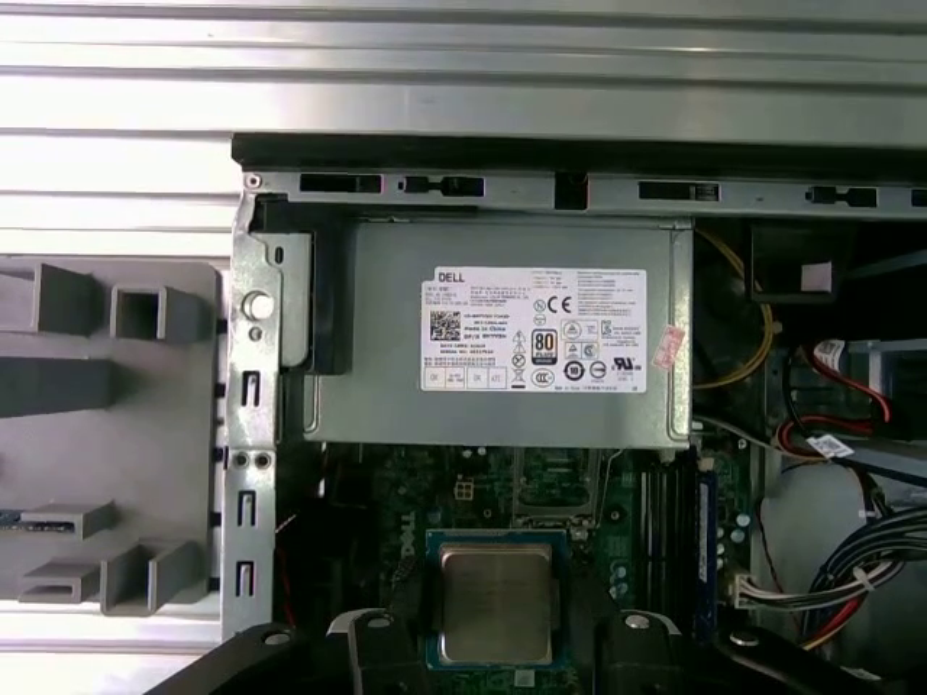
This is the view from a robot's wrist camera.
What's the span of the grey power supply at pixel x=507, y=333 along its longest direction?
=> 0.116 metres
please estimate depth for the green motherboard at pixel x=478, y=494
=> 0.337 metres
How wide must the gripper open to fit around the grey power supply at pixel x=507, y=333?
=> 0.079 metres
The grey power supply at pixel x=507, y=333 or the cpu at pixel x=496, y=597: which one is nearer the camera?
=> The cpu
